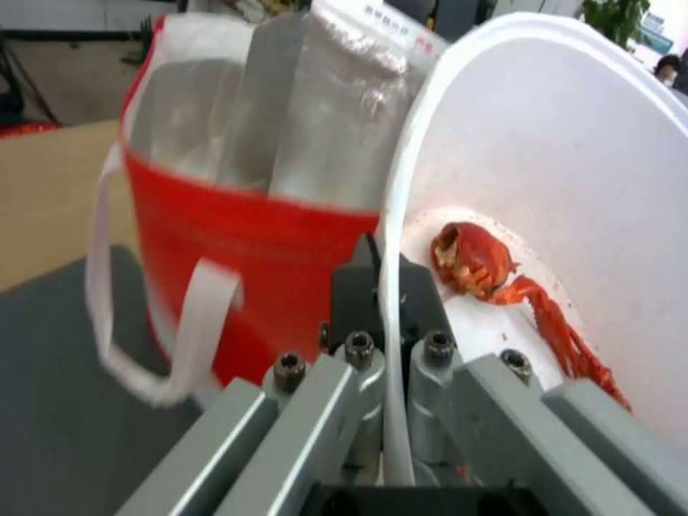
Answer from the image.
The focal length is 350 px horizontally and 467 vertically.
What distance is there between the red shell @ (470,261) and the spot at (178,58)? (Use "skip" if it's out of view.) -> 10 inches.
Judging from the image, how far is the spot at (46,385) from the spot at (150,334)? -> 4 inches.
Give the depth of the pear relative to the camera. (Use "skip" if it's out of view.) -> skip
